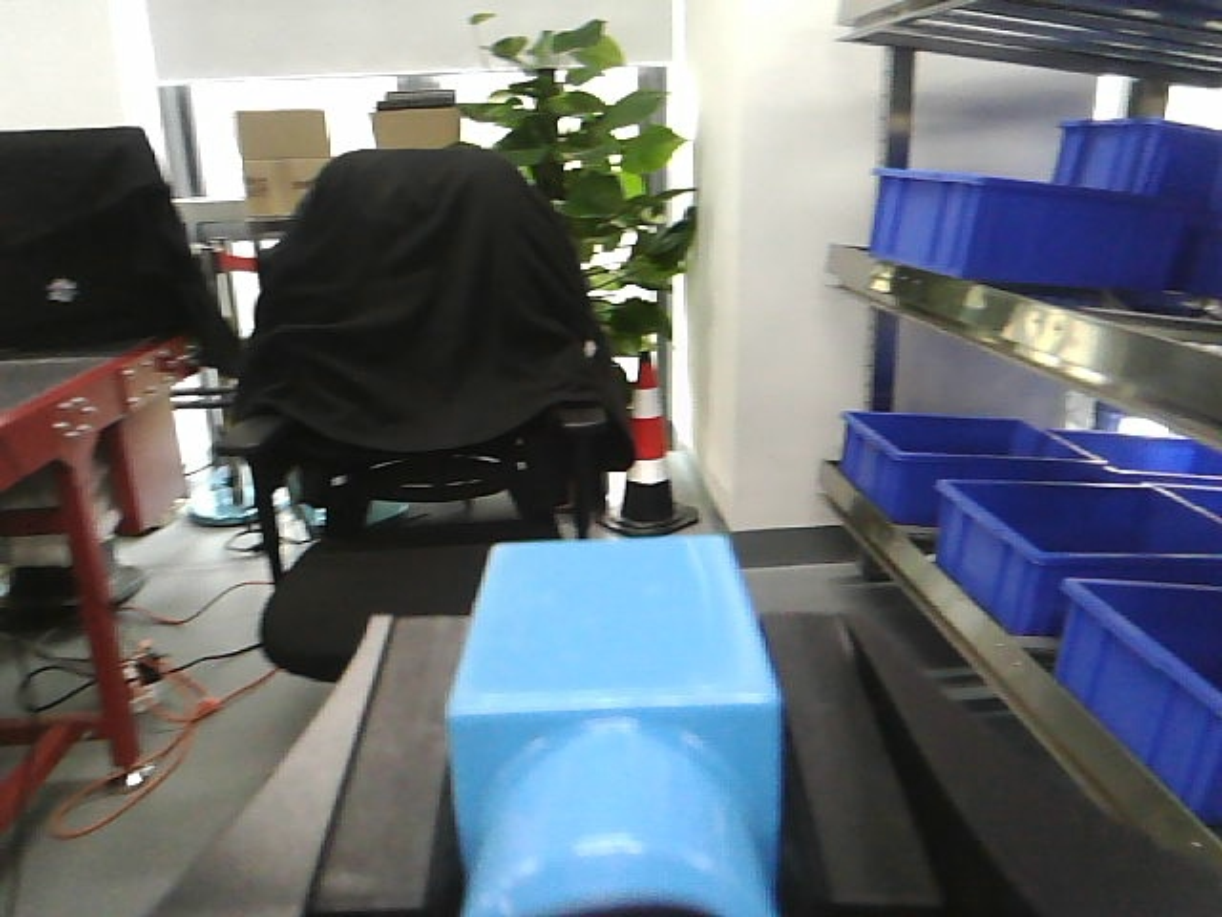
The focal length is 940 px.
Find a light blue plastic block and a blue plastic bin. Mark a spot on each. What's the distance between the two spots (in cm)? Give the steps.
Light blue plastic block: at (613, 717), depth ≈ 7.8 cm
Blue plastic bin: at (1138, 660), depth ≈ 119.7 cm
Gap in the image plane ≈ 71.7 cm
Depth gap = 119.7 − 7.8 = 111.9 cm
Distance = √(gap in the image plane² + depth gap²) = √(71.7² + 111.9²) = 132.9 cm
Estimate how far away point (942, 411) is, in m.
2.34
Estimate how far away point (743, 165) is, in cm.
214.8
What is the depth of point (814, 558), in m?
2.45
